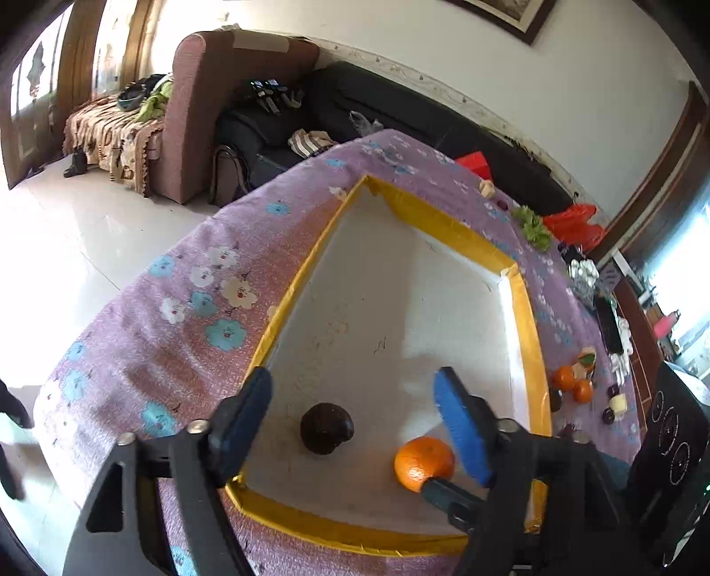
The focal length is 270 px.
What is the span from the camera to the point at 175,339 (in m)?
0.140

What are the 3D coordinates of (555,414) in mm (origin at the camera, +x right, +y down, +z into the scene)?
(240, 138, 237)

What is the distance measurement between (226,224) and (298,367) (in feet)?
0.459

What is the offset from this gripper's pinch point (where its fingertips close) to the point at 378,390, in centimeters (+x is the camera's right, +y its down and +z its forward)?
(1.7, 2.9, 5.1)

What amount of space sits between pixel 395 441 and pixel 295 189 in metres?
0.262

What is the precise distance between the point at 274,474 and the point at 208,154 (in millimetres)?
1416

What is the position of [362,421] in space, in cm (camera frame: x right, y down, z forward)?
(0.6, 7.9, 16.3)

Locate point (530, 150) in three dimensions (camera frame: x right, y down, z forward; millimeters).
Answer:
(1125, -944, 1282)

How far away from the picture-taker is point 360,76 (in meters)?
1.170

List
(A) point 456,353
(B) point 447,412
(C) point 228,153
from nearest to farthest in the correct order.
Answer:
(B) point 447,412 → (A) point 456,353 → (C) point 228,153

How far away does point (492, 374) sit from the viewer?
0.233 m

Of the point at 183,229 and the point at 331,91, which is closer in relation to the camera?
the point at 183,229

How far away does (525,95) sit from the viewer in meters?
1.064

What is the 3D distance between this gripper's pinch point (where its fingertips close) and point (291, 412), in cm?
5.3

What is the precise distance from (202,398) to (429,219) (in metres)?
0.296

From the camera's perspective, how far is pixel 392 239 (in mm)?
296

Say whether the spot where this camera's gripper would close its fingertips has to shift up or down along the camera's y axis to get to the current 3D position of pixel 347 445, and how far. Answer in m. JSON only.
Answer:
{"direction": "down", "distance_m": 0.055}

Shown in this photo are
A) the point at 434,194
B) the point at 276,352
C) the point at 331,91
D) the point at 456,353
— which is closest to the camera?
the point at 276,352

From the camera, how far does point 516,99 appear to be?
43.60 inches

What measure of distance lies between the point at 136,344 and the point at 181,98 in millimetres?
1201

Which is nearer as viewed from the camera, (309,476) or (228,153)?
(309,476)

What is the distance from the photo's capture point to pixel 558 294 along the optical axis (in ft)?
1.409

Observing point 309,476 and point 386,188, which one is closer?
point 309,476

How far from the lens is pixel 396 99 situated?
3.945ft

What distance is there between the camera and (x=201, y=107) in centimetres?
81.2

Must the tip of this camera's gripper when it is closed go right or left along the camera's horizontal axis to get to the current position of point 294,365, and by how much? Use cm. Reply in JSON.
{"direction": "left", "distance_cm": 3.7}

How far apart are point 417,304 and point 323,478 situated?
0.171 m
